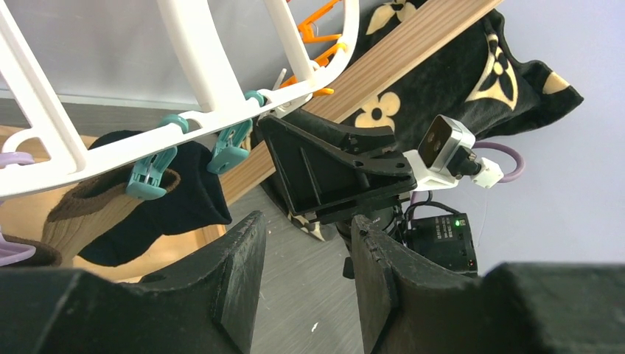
If you measured straight from point (x=530, y=179) to point (x=36, y=297) with a ruler, what would you get?
The distance separating point (x=530, y=179) and point (x=36, y=297) is roughly 0.836 meters.
Is point (x=161, y=101) out past 2 meters from the camera? Write 1 for yes and 0 for no.
0
Is it point (x=36, y=297) or point (x=346, y=316) that's farther from the camera?
When point (x=36, y=297) and point (x=346, y=316) are compared by camera distance, the farther is point (x=346, y=316).
In terms of depth, which comes first from the camera: point (x=573, y=166) or point (x=224, y=257)?
Depth-wise, of point (x=573, y=166) and point (x=224, y=257), the nearer is point (x=224, y=257).
What's the depth of point (x=553, y=255) in this frame?
Measured from the camera, point (x=553, y=255) is 0.691 meters away.
